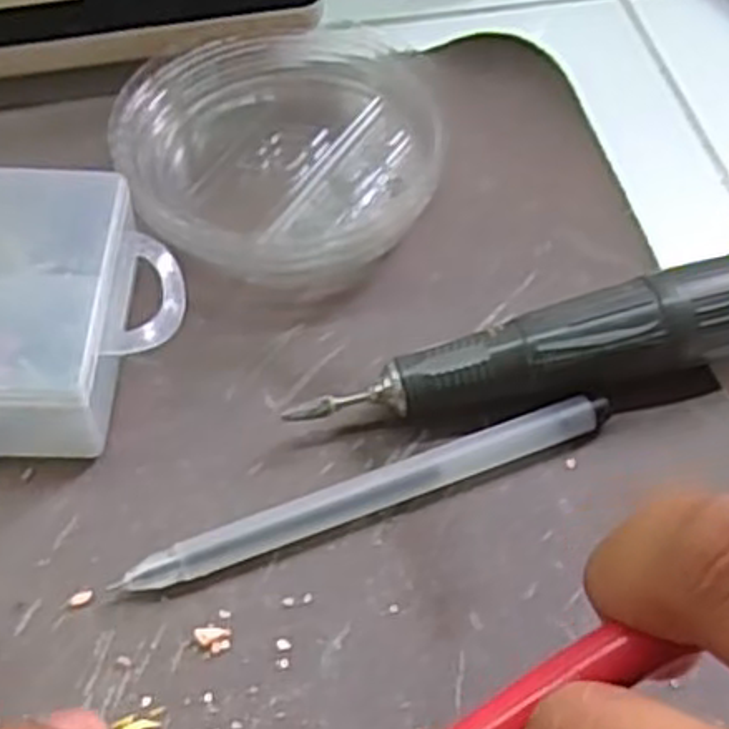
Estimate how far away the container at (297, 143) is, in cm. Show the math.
Edges: (107, 141), (446, 141)
Physical size across the view ~ 10.0 cm
Apparent size = 446 - 107 = 339 px
Focal length ~ 1060 px
Depth = focal length * physical size / apparent size = 1060 * 10.0 / 339 = 31.3 cm
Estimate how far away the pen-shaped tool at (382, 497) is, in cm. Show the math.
Edges: (113, 588), (607, 406)
Physical size across the view ~ 13.1 cm
Apparent size = sqrt((607 - 113)**2 + (588 - 406)**2) = 526 px
Depth = focal length * physical size / apparent size = 1060 * 13.1 / 526 = 26.4 cm
